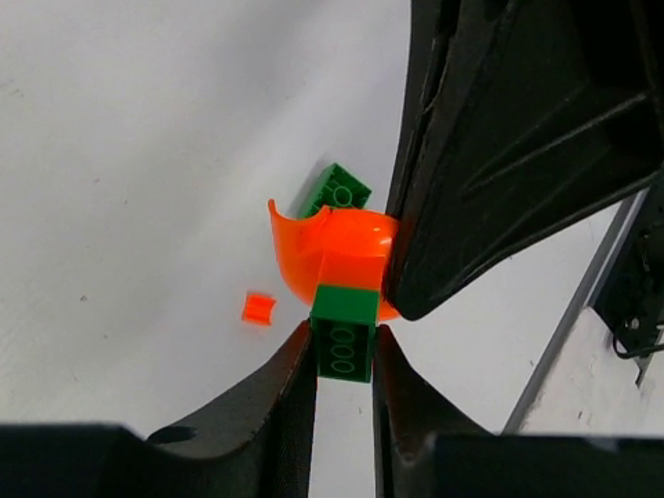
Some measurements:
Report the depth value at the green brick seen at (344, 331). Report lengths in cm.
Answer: 13.3
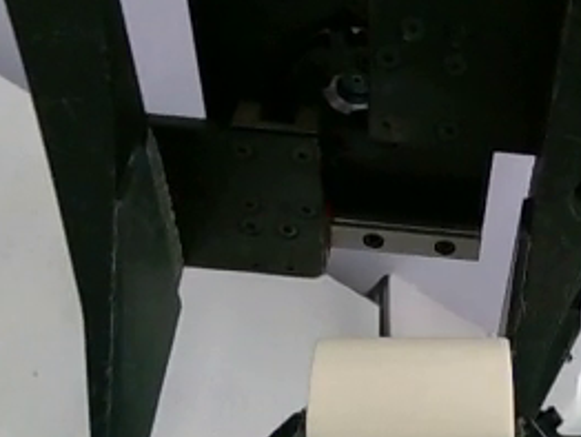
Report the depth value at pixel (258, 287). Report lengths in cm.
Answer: 75.5
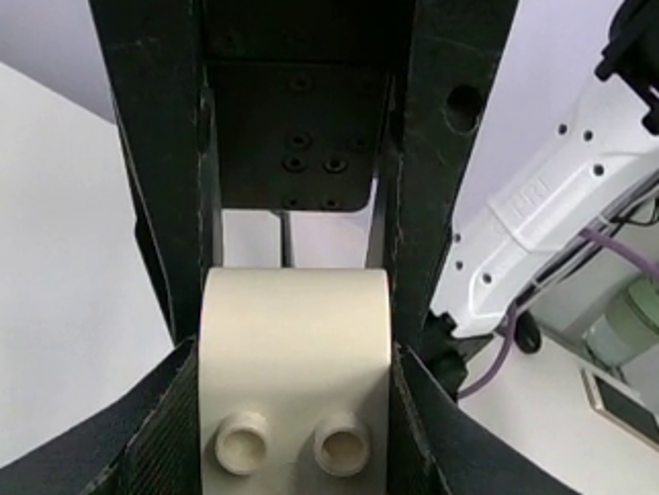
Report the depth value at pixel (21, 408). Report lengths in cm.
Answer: 47.9
